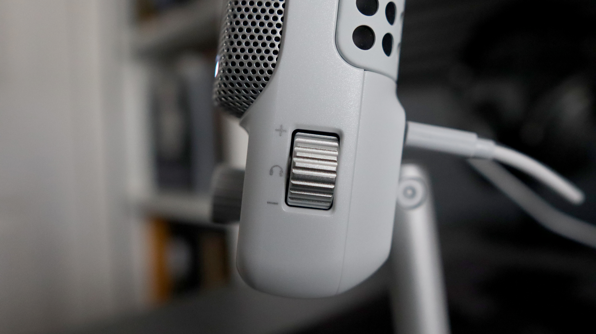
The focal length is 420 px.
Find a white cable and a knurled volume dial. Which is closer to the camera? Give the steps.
White cable: at (487, 152), depth ~ 12.7 cm
Knurled volume dial: at (313, 171), depth ~ 10.2 cm
Comparison: 10.2 < 12.7
Closer to the camera: knurled volume dial
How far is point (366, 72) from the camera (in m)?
0.103
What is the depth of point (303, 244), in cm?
10.1
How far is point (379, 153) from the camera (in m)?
0.104
